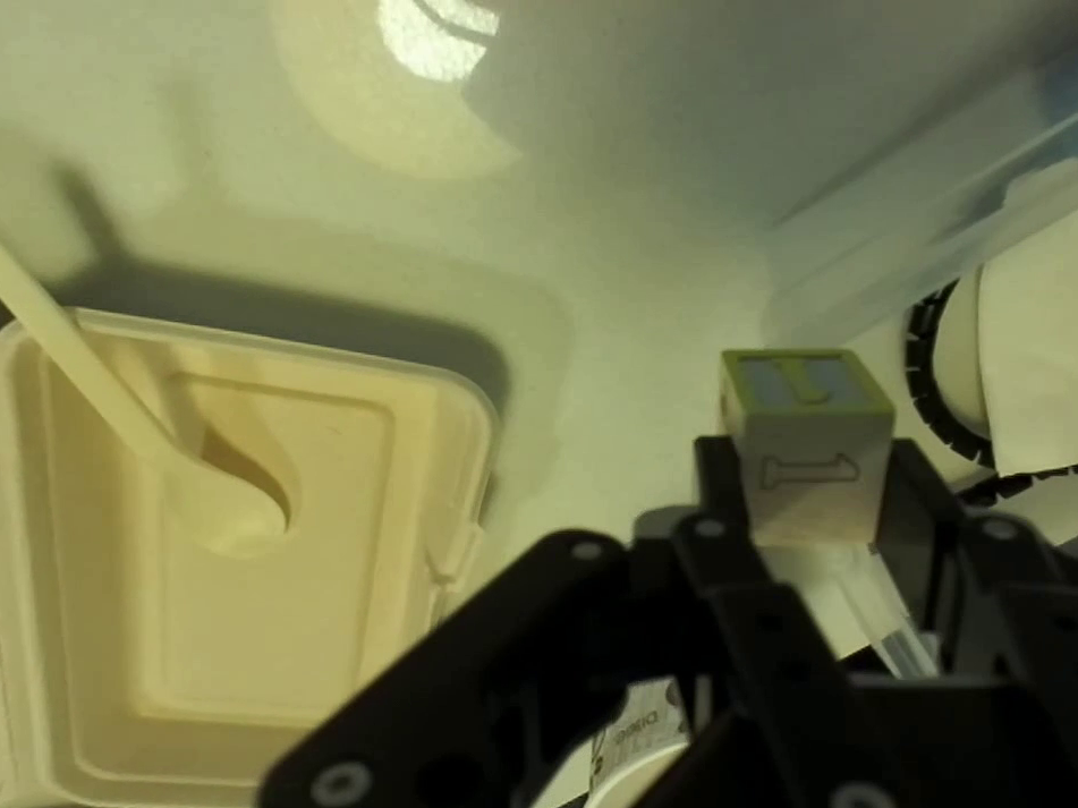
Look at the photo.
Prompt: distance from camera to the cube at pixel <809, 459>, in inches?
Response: It's roughly 6.2 in from the lens.

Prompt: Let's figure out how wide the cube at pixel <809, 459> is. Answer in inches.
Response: About 1.2 in, judging by the image.

